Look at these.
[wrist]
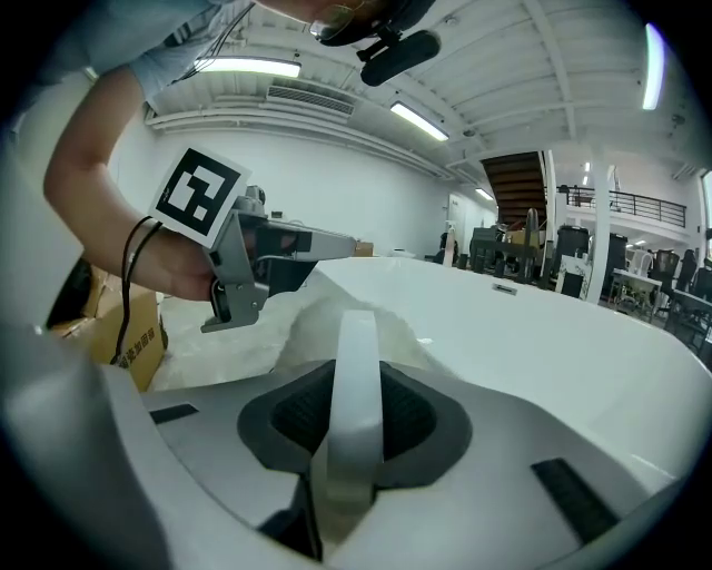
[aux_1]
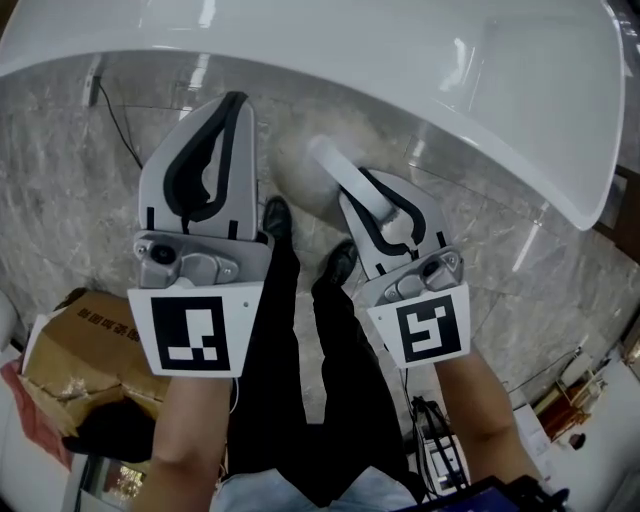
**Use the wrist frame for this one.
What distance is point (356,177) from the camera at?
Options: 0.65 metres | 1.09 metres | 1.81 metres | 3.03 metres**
3.03 metres

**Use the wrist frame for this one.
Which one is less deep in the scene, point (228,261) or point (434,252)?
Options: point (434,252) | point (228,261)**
point (228,261)

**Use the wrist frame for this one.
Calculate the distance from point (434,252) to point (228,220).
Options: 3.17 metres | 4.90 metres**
4.90 metres

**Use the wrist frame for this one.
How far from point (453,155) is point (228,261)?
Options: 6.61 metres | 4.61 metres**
4.61 metres

